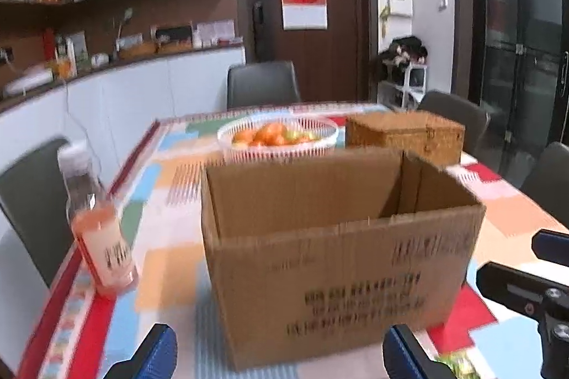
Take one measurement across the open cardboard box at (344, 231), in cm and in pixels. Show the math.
Actual size ≈ 20.6 cm
Edge pixels: (333, 149), (361, 347)
Apparent size = √((361 − 333)² + (347 − 149)²) = 200 px
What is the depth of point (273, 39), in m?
2.146
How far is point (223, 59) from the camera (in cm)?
177.9
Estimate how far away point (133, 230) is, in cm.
52.5
